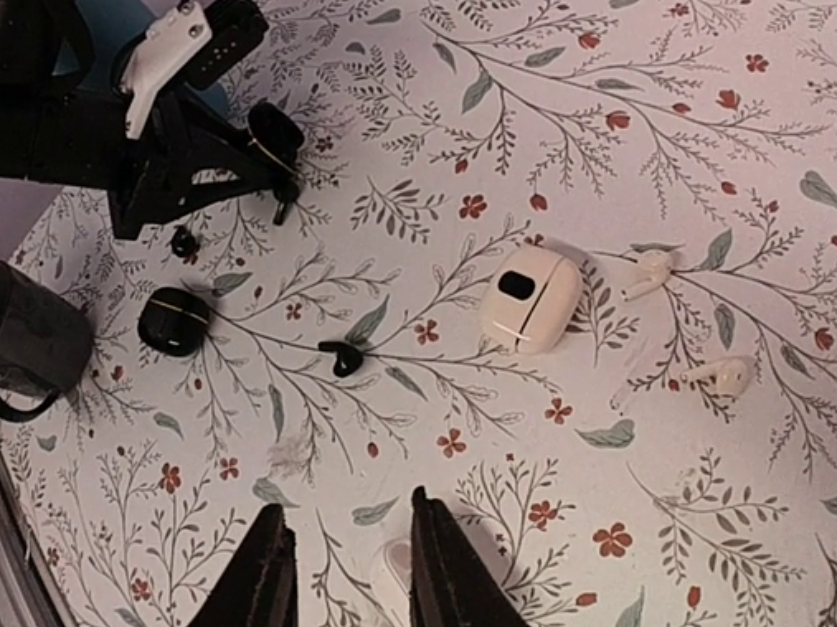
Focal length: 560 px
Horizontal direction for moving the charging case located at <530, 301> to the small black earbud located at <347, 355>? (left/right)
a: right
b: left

b: left

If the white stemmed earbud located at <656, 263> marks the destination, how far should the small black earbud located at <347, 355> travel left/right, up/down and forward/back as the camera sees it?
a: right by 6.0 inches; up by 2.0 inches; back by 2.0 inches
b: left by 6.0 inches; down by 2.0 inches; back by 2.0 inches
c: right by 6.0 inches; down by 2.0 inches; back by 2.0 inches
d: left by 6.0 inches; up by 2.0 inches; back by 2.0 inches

a: right by 6.0 inches; up by 2.0 inches; back by 2.0 inches

